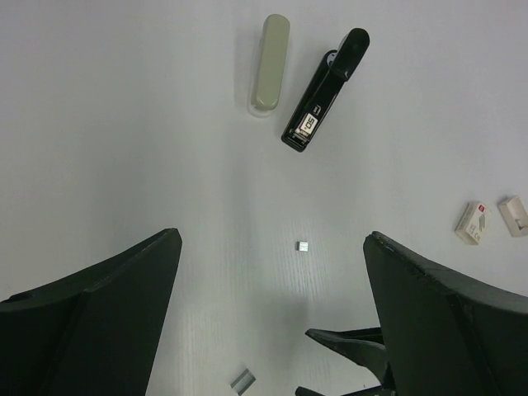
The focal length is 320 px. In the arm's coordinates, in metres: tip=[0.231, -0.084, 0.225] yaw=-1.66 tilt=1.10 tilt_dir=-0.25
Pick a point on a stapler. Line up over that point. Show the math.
Stapler: pixel (323, 94)
Going straight down, the gripper lands at: (213, 254)
Error right in the image ≈ 0.109 m
Error up in the image ≈ 0.174 m
Image right, in the arm's axes = (cos(yaw), sin(yaw)) = (cos(-1.66), sin(-1.66)) = (-0.089, -0.996)
Image up, in the arm's axes = (-sin(yaw), cos(yaw)) = (0.996, -0.089)
Move = error right * image right + error up * image up = 0.109 * (-0.089, -0.996) + 0.174 * (0.996, -0.089) = (0.164, -0.124) m
Target = tip + move = (0.231, -0.084) + (0.164, -0.124) = (0.395, -0.208) m
Distance to move = sqrt(0.164^2 + (-0.124)^2) = 0.206 m
Lined up before moving (within 0.02 m)? 0.206 >= 0.02, so no
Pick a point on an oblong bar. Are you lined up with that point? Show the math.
Oblong bar: pixel (270, 65)
Going straight down, the gripper lands at: (213, 254)
Error right in the image ≈ 0.046 m
Error up in the image ≈ 0.197 m
Image right, in the arm's axes = (cos(yaw), sin(yaw)) = (cos(-1.66), sin(-1.66)) = (-0.089, -0.996)
Image up, in the arm's axes = (-sin(yaw), cos(yaw)) = (0.996, -0.089)
Move = error right * image right + error up * image up = 0.046 * (-0.089, -0.996) + 0.197 * (0.996, -0.089) = (0.192, -0.063) m
Target = tip + move = (0.231, -0.084) + (0.192, -0.063) = (0.423, -0.147) m
Distance to move = sqrt(0.192^2 + (-0.063)^2) = 0.202 m
Lined up (within 0.02 m)? 0.202 >= 0.02, so no
